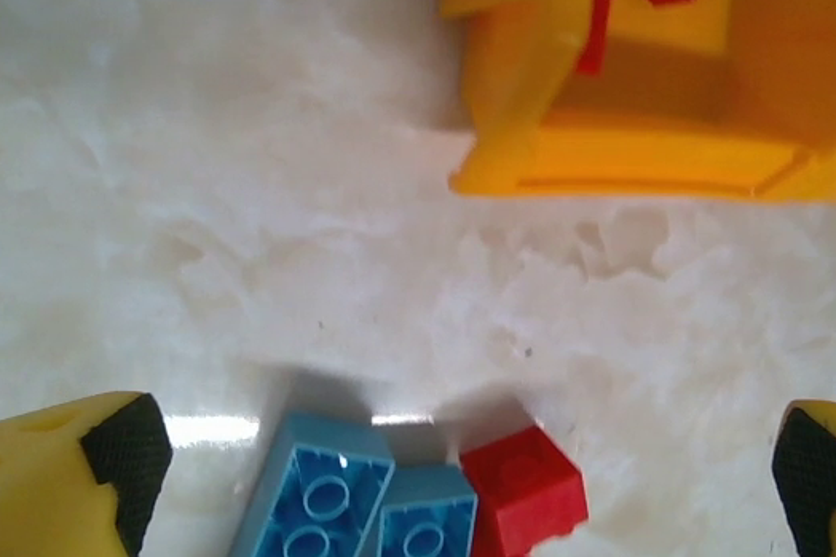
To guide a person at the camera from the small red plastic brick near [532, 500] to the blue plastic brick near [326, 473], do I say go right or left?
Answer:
left
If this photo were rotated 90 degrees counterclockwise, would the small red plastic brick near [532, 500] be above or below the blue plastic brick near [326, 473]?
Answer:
above
